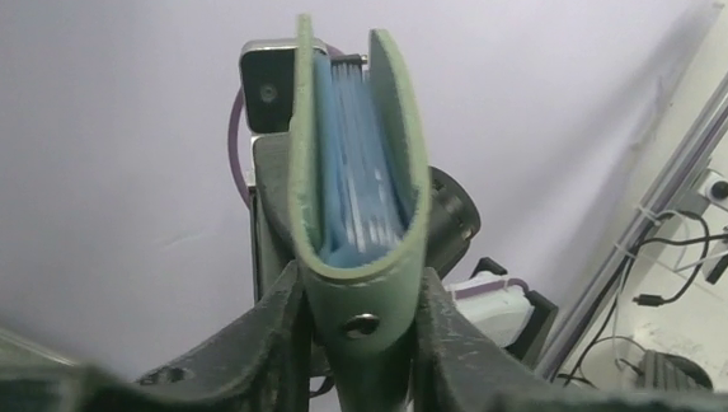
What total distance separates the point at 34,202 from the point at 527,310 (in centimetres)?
65.7

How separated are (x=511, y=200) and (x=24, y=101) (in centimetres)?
66.8

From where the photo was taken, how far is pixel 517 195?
79.0 centimetres

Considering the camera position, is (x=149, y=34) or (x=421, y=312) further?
(x=149, y=34)

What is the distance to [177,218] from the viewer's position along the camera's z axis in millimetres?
762

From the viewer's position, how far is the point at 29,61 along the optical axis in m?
0.716

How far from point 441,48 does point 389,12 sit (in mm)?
84

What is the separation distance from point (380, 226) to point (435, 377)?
2.7 centimetres

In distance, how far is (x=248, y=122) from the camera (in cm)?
27.4

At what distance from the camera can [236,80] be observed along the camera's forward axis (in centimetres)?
71.9

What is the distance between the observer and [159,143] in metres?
0.738

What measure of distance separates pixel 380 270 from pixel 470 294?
1.371ft

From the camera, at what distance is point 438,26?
28.45 inches

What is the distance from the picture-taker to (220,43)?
27.89 inches

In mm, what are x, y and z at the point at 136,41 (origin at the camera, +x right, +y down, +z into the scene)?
(-287, -208, 708)

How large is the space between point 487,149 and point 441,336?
0.701 meters

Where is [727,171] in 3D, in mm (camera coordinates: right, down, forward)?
(620, -60, 898)

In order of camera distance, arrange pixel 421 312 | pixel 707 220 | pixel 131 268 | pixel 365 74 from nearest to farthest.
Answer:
pixel 421 312 < pixel 365 74 < pixel 707 220 < pixel 131 268

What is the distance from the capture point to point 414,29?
0.721 m

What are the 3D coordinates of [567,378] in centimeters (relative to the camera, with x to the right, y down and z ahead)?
(29.9, 25.3, 78.5)

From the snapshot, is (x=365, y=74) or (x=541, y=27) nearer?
(x=365, y=74)

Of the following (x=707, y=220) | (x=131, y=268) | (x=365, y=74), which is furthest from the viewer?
(x=131, y=268)

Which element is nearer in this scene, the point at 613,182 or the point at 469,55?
the point at 469,55
